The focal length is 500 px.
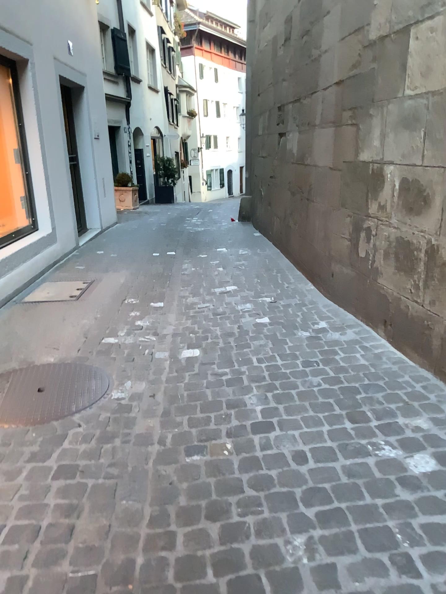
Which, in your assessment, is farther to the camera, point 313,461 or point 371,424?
point 371,424

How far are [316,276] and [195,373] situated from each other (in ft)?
6.15

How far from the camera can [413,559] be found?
1.44 meters

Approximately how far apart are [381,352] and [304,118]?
2556mm

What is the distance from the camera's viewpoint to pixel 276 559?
148 centimetres

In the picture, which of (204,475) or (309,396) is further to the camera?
(309,396)

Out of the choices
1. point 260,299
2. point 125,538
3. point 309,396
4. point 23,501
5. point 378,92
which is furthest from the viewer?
point 260,299

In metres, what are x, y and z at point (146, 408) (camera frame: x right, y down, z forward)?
(-0.37, 0.57, 2.41)

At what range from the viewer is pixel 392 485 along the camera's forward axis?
1.75 metres

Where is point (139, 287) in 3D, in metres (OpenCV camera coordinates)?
(-0.74, -0.02, 4.42)

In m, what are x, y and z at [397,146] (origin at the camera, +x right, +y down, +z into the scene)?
(0.97, -0.80, 2.74)

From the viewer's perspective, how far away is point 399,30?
2.67 meters

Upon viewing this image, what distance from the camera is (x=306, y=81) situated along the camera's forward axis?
4.39 metres

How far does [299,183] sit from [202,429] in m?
3.14

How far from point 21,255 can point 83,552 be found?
338 cm

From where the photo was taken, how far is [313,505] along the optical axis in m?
1.68

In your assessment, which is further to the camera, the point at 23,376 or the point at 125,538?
the point at 23,376

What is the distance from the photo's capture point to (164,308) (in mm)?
3852

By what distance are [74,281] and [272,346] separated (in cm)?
239

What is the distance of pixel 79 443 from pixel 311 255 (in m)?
2.82

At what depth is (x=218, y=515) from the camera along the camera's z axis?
1.67m

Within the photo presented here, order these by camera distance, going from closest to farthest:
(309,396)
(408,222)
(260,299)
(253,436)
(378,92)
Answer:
(253,436)
(309,396)
(408,222)
(378,92)
(260,299)

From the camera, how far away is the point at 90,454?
204 cm
